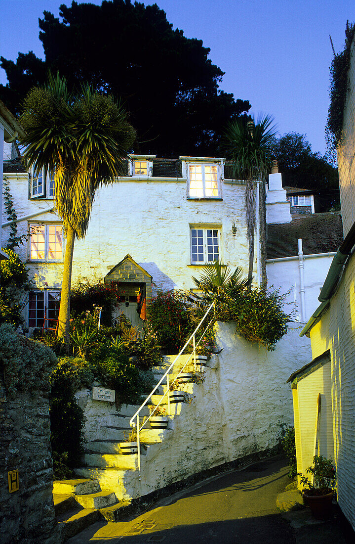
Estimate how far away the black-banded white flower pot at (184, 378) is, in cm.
1065.6
